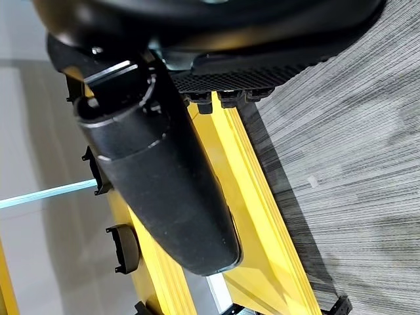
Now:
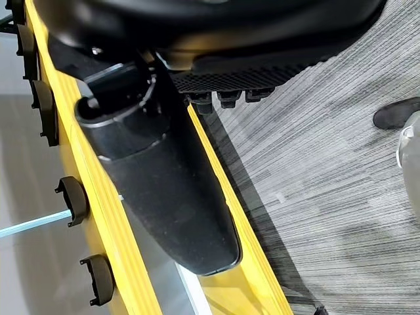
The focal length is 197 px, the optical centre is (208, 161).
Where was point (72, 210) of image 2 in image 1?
[99, 178]
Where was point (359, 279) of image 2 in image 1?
[393, 273]
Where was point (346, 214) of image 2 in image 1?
[389, 204]
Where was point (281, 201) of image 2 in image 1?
[313, 186]
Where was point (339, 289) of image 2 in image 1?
[368, 280]
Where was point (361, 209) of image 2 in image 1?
[409, 199]
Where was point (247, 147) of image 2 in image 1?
[279, 125]
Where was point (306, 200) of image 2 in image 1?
[342, 186]
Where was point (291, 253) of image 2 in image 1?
[317, 240]
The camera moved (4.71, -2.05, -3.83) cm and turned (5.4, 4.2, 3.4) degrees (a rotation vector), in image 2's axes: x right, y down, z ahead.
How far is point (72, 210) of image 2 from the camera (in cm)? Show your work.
Match in image 1: (99, 178)
Lens distortion: small
With the camera's turn undone = (99, 178) rotated by (-5.4, -4.2, -3.4) degrees = (79, 205)
Parallax in x = 79 - 72 = 7 px, too small to triangulate
Estimated depth ≈ 55.9 cm
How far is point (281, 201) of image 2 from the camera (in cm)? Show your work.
Match in image 1: (313, 186)
Lens distortion: small
With the camera's turn undone = (313, 186) rotated by (-5.4, -4.2, -3.4) degrees = (298, 198)
Parallax in x = 298 - 281 = 17 px
Pixels from centre = 298 - 208 = 90 px
Depth = (focal length · move right - pixels from centre · move ahead) / parallax = (197 · 4.71 - 90 · (-3.83)) / 17 = (927.87 - (-344.7)) / 17 = 1272.57 / 17 = 74.9 cm
